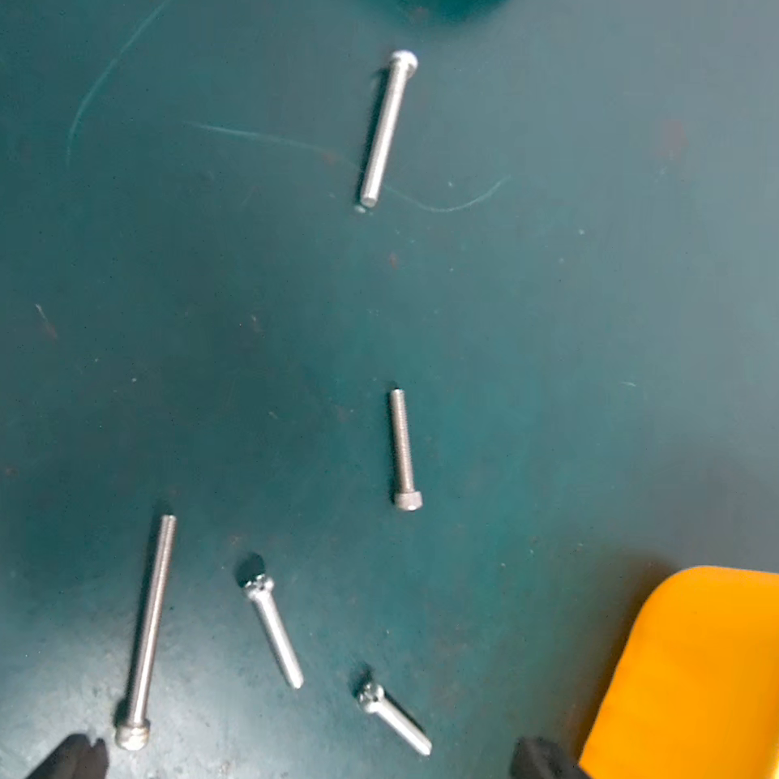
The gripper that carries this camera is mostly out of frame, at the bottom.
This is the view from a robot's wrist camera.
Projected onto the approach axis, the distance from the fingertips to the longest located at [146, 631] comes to 4 centimeters.
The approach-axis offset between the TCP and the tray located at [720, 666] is 7 centimeters.
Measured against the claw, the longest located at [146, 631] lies left.
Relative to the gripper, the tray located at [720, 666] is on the right.
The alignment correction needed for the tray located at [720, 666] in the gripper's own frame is 14 centimeters right and 5 centimeters down.
